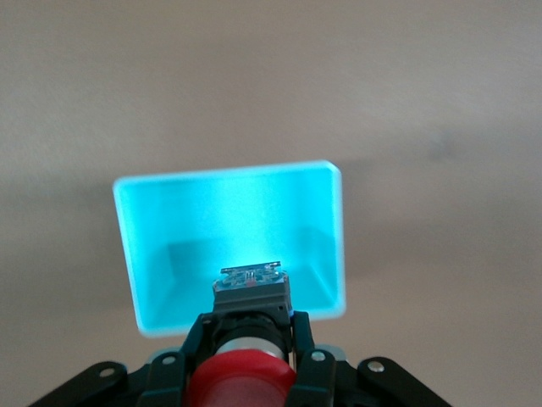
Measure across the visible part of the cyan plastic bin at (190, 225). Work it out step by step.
Actual size: about 15.6 cm
Opposite edges: (125, 258), (342, 240)
Apparent size = sqrt((342 - 125)^2 + (258 - 240)^2) = 218 px
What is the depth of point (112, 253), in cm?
28.3
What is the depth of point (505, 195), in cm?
29.8
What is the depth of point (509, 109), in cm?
28.3
